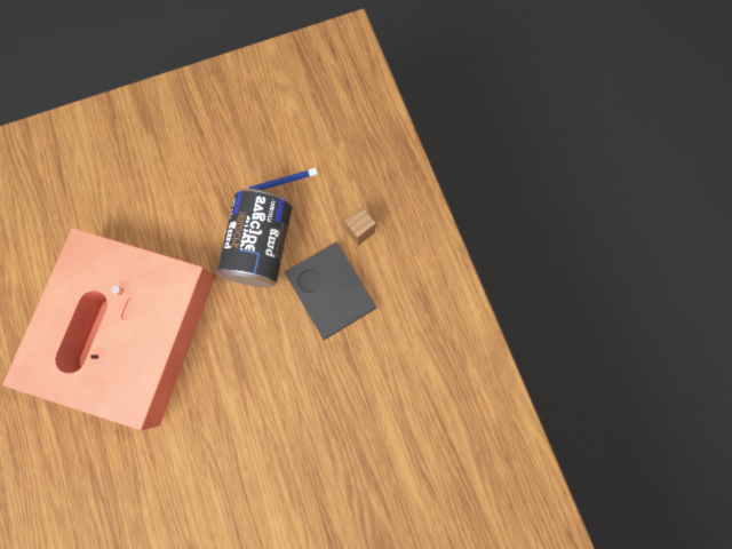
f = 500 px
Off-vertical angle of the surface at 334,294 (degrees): 90
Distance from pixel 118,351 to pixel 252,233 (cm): 20.9
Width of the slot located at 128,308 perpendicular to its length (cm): 1.1
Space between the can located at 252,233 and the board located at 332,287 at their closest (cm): 0.8
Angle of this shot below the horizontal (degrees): 78
